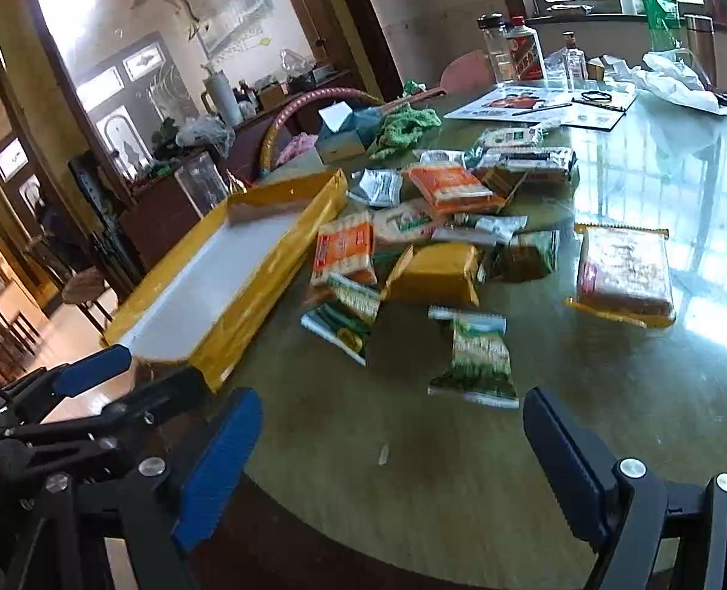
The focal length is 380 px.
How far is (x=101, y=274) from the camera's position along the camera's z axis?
122.5cm

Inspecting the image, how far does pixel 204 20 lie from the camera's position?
1.318m

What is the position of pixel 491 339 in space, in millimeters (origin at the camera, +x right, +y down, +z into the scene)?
(76, 27, 213)

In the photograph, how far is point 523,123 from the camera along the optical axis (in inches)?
19.59

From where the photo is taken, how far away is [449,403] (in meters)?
0.249

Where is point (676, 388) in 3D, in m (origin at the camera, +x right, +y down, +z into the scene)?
(0.203, 0.063, 0.175)

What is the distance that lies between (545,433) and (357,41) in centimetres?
204.4

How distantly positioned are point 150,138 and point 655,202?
1.756 m

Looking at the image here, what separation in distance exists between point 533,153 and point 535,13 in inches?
59.32

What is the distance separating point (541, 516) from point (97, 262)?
1562 mm

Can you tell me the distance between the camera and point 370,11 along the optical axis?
1.536 m

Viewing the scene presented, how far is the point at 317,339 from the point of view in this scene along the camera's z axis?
1.145 feet

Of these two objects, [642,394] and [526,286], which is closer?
[642,394]

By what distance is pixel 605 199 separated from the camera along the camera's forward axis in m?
0.320

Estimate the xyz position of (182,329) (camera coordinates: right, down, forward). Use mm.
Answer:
(-208, 40, 393)

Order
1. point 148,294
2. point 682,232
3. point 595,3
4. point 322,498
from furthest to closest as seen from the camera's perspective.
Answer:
point 595,3 → point 148,294 → point 682,232 → point 322,498

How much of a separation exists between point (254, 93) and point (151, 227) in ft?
2.371

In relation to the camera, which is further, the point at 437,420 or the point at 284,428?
the point at 284,428

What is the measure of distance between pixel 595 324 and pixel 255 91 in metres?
1.647

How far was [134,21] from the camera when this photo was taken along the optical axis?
49.80 inches

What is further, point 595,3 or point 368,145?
point 595,3

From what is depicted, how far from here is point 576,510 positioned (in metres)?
0.065

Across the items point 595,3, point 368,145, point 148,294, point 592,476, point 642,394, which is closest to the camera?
point 592,476
